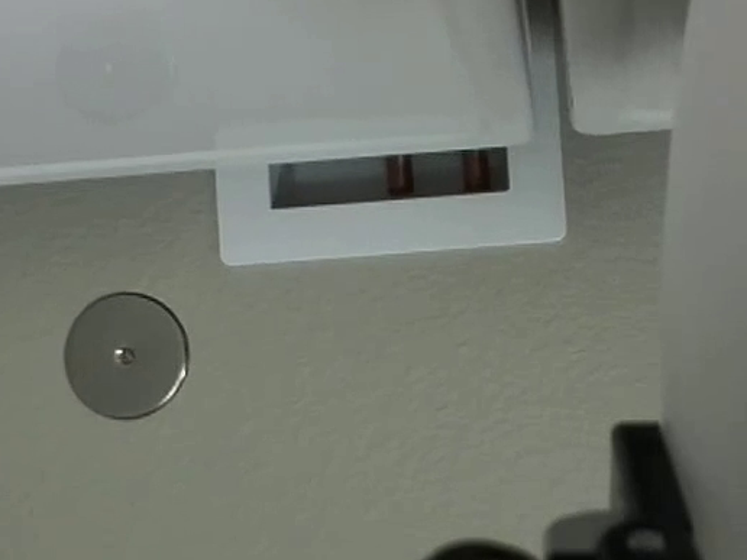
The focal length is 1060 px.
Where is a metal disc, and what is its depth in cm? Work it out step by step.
Location: (123, 350)
Edge pixels: (125, 293), (125, 418)
Apparent size = 418 − 293 = 125 px
True size ≈ 9.7 cm
Depth = focal length × true size ÷ apparent size = 1060 × 9.7 ÷ 125 = 82.3 cm
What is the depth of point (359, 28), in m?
0.512
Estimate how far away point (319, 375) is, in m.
0.813
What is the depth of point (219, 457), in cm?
81.6
